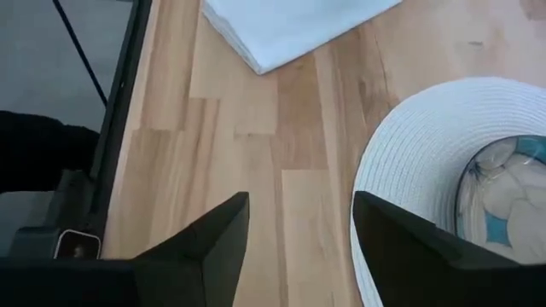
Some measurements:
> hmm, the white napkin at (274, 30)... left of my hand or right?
left
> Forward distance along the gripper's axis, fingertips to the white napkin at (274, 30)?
~9.7 in
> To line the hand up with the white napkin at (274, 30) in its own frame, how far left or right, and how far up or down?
0.4 in to the left, 3.1 in up
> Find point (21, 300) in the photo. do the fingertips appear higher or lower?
higher
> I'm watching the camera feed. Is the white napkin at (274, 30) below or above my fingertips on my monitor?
above
